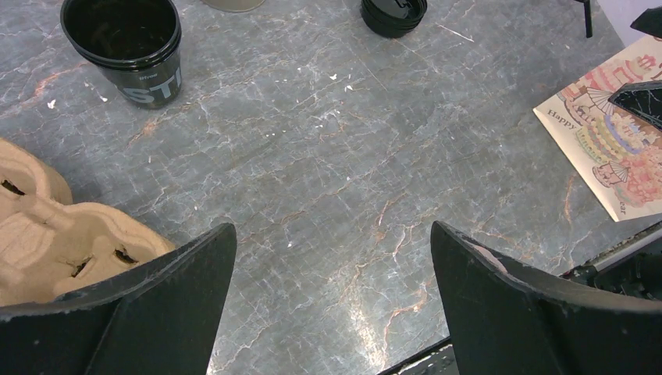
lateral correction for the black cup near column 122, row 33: 207 mm left
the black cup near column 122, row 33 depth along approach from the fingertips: 248 mm
